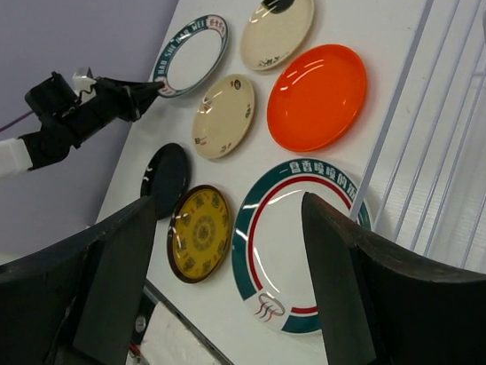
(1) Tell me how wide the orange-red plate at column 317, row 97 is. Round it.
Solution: In reality, the orange-red plate at column 317, row 97 is 6 inches wide.
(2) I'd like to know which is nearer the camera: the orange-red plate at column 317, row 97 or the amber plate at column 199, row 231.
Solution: The nearer to the camera, of the orange-red plate at column 317, row 97 and the amber plate at column 199, row 231, is the orange-red plate.
